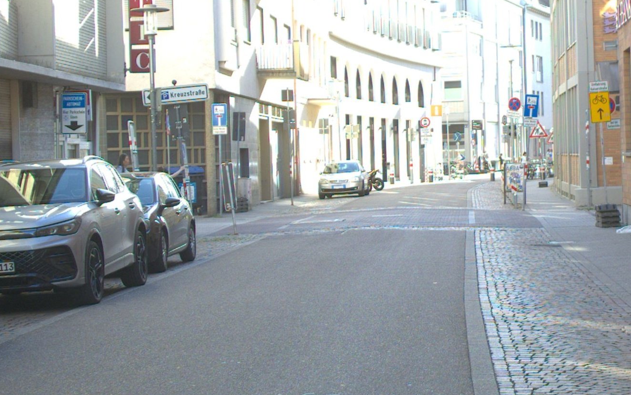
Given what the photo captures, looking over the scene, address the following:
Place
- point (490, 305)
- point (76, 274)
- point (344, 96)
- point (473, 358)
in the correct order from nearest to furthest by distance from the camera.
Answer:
point (473, 358), point (490, 305), point (76, 274), point (344, 96)

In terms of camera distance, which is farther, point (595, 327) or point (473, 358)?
point (595, 327)

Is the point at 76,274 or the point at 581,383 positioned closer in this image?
the point at 581,383

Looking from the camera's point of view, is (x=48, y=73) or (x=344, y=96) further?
(x=344, y=96)

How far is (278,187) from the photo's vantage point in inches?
2337

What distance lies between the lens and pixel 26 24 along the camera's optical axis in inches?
1096

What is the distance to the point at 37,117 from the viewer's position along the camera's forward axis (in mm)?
28991

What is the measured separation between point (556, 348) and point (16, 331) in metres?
5.46

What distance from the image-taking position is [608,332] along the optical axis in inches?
541

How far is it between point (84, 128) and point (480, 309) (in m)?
15.3

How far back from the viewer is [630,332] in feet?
45.2

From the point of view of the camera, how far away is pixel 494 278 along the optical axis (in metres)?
20.0

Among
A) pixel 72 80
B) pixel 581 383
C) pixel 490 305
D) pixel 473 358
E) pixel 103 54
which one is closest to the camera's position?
pixel 581 383

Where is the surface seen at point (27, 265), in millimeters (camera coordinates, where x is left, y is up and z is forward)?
(3017, -707, 17301)

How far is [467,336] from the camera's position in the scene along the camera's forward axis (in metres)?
13.7

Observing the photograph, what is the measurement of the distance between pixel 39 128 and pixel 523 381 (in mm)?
19602

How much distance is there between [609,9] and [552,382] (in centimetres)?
3561

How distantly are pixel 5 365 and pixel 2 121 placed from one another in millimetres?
14868

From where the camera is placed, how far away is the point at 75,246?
17.5 metres

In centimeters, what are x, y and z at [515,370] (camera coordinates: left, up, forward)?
(-142, -122, 1165)

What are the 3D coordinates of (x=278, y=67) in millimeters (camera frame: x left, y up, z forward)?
(1234, 4334, 55383)

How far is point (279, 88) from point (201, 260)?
31.7m

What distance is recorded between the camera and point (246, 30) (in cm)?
4859
